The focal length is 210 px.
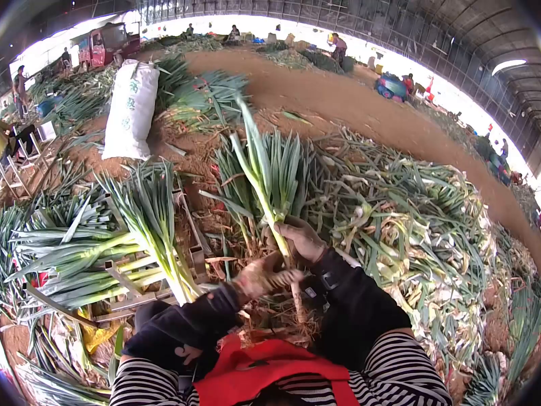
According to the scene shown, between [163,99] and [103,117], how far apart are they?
1078mm

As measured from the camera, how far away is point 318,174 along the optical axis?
4.607 feet

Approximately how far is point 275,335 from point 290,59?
16.733 ft

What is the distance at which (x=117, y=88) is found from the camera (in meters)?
1.035

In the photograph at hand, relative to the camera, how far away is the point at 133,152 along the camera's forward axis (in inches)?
47.79

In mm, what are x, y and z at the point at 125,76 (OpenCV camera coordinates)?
(-1061, -931, 1026)

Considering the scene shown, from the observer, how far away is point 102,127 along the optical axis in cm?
159.3

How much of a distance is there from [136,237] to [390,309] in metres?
0.807

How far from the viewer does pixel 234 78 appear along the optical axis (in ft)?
5.700

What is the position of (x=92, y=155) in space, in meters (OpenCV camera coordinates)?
(-1.496, -0.396, 1.225)

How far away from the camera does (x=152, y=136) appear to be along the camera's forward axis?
1379mm

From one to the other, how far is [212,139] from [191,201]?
636mm

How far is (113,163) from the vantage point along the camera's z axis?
1.216m

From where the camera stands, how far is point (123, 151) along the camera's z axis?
120.2 cm

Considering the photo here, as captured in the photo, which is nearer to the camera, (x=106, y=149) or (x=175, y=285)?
(x=175, y=285)

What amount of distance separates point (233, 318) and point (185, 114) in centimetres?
166.8

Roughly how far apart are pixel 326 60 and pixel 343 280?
5.213m

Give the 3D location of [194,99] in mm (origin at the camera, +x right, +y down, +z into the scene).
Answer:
(-645, -882, 1518)

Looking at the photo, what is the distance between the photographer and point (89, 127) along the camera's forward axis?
4.803ft
